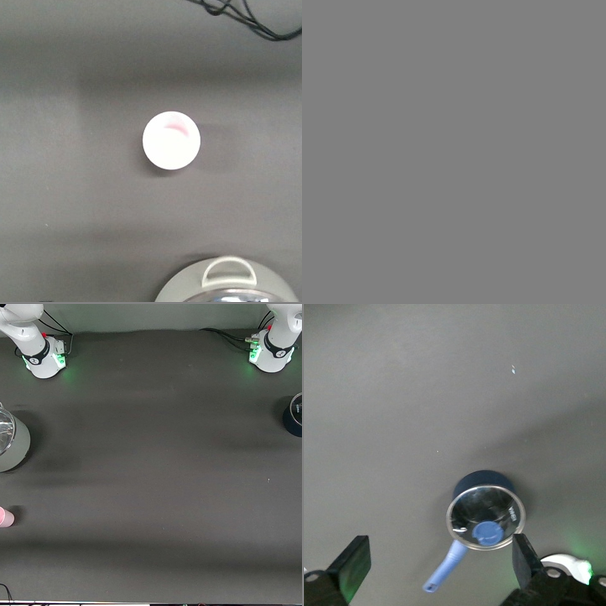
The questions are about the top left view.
Q1. How wide should I open the fingers to get around the pink cup at [172, 140]?
A1. 0.081 m

Q2. Find the distance between the pink cup at [172, 140] and the camera.
A2. 0.509 m

